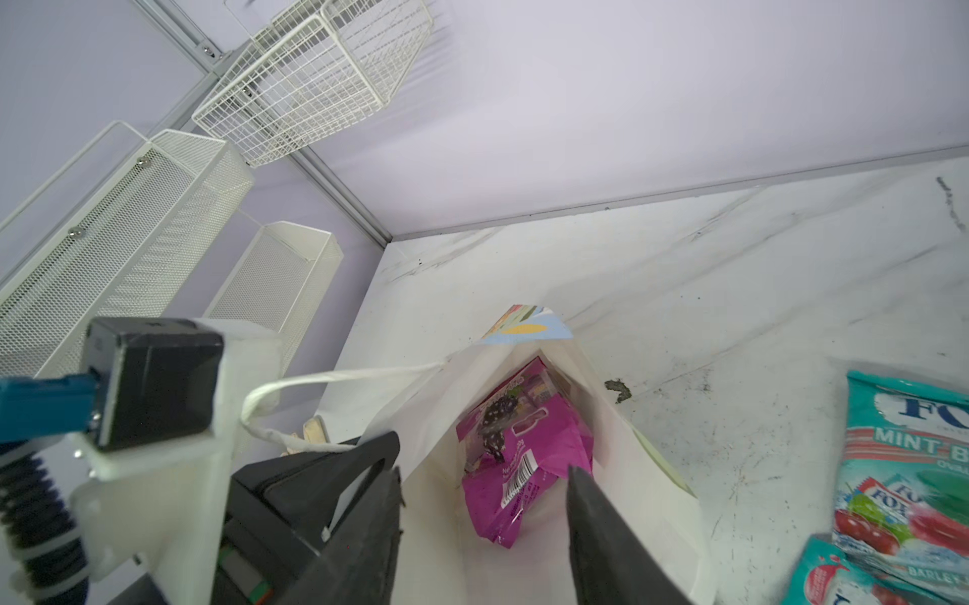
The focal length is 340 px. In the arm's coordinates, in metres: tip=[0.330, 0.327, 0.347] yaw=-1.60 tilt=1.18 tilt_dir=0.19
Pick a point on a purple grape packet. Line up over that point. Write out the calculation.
Purple grape packet: pixel (526, 435)
Where the gripper would land: (645, 553)
Gap right in the image: about -0.062 m
Gap up in the image: about 0.076 m
Image right, in the arm's axes = (cos(yaw), sin(yaw)) = (cos(-1.60), sin(-1.60)) = (-0.029, -1.000)
Image up, in the arm's axes = (-sin(yaw), cos(yaw)) = (1.000, -0.029)
Move = gap right * image right + gap up * image up = -0.062 * (-0.029, -1.000) + 0.076 * (1.000, -0.029) = (0.078, 0.060) m
Goal = tip + move = (0.330, 0.327) + (0.078, 0.060) = (0.408, 0.387) m
Length of the move = sqrt(0.078^2 + 0.060^2) = 0.098 m
Lined up before the move (within 0.02 m)? 0.098 >= 0.02, so no
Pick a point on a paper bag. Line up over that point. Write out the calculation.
Paper bag: pixel (520, 574)
Where the gripper would land: (645, 553)
Gap right in the image: about -0.092 m
Gap up in the image: about -0.016 m
Image right, in the arm's axes = (cos(yaw), sin(yaw)) = (cos(-1.60), sin(-1.60)) = (-0.029, -1.000)
Image up, in the arm's axes = (-sin(yaw), cos(yaw)) = (1.000, -0.029)
Move = gap right * image right + gap up * image up = -0.092 * (-0.029, -1.000) + (-0.016) * (1.000, -0.029) = (-0.013, 0.092) m
Goal = tip + move = (0.330, 0.327) + (-0.013, 0.092) = (0.317, 0.419) m
Length of the move = sqrt((-0.013)^2 + 0.092^2) = 0.093 m
Lined up before the move (within 0.02 m)? 0.093 >= 0.02, so no
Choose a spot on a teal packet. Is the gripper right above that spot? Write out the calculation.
Teal packet: pixel (876, 530)
Where the gripper would land: (645, 553)
Gap right in the image: about 0.168 m
Gap up in the image: about 0.009 m
Image right, in the arm's axes = (cos(yaw), sin(yaw)) = (cos(-1.60), sin(-1.60)) = (-0.029, -1.000)
Image up, in the arm's axes = (-sin(yaw), cos(yaw)) = (1.000, -0.029)
Move = gap right * image right + gap up * image up = 0.168 * (-0.029, -1.000) + 0.009 * (1.000, -0.029) = (0.004, -0.168) m
Goal = tip + move = (0.330, 0.327) + (0.004, -0.168) = (0.334, 0.159) m
Length of the move = sqrt(0.004^2 + (-0.168)^2) = 0.168 m
Lined up (within 0.02 m)? 0.168 >= 0.02, so no
